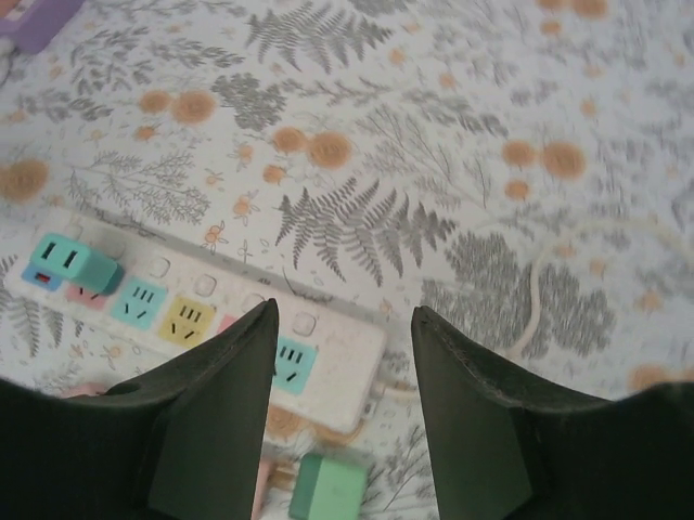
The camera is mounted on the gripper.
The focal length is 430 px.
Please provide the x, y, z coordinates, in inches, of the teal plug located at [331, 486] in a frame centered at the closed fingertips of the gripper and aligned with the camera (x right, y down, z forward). (-0.4, 5.2, 5.2)
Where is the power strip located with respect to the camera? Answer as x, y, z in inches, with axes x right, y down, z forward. (-5.3, 1.3, 12.8)
